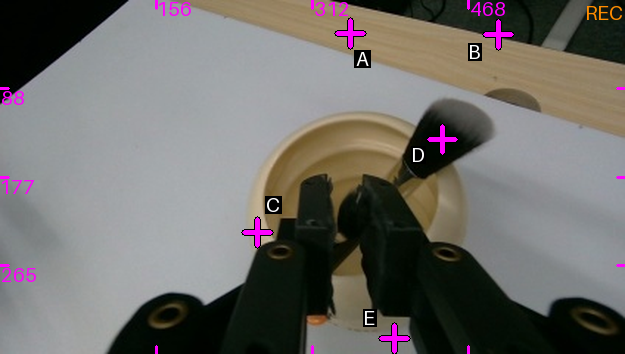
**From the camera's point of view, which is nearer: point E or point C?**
Point C.

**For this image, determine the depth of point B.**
115.0 cm.

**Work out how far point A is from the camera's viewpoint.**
37.3 cm.

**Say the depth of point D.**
11.9 cm.

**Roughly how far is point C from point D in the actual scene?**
8.7 cm.

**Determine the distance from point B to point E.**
129.6 cm.

